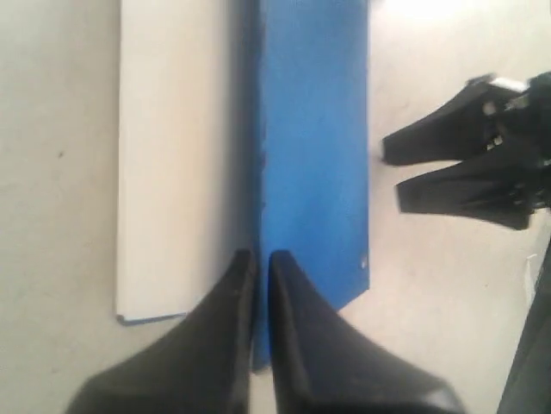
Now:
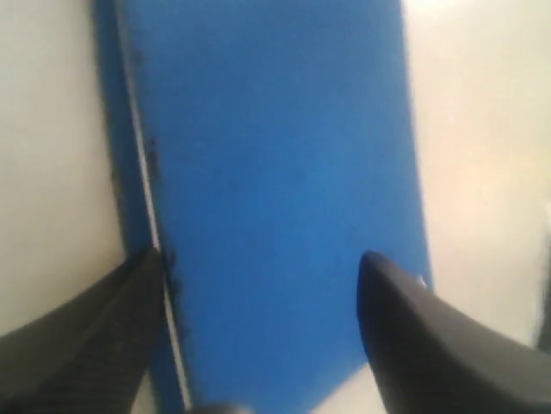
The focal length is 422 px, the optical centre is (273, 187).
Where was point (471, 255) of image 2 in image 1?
[456, 224]
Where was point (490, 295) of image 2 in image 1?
[473, 260]
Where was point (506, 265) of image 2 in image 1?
[491, 238]
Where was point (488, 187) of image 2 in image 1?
hidden
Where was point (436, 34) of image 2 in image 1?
[433, 40]
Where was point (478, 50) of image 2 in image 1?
[473, 54]
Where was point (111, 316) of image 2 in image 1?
on the gripper
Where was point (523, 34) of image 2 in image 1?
[521, 41]
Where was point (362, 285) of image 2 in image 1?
on the gripper
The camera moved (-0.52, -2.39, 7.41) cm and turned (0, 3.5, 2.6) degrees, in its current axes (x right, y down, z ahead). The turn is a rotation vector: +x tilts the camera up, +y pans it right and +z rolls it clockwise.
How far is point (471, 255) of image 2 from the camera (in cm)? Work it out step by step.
In image 1: (456, 224)
Lens distortion: small
Without the rotation = (456, 224) rotated by (0, -3.5, -2.6) degrees = (428, 216)
Shift in x = 428 - 471 = -43 px
Pixels from centre = 428 - 273 = 155 px
Depth = (focal length * move right - pixels from centre * move ahead) / shift = (422 * (-0.52) - 155 * 7.41) / (-43) = (-219.44 - 1148.55) / (-43) = -1367.99 / (-43) = 31.8 cm
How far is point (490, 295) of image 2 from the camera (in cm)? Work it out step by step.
In image 1: (473, 260)
Lens distortion: small
Without the rotation = (473, 260) rotated by (0, -3.5, -2.6) degrees = (445, 250)
Shift in x = 445 - 490 = -45 px
Pixels from centre = 445 - 273 = 172 px
Depth = (focal length * move right - pixels from centre * move ahead) / shift = (422 * (-0.52) - 172 * 7.41) / (-45) = (-219.44 - 1274.52) / (-45) = -1493.96 / (-45) = 33.2 cm
